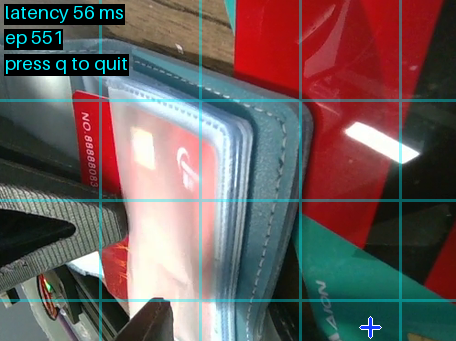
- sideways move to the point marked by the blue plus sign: Right by 0.030 metres
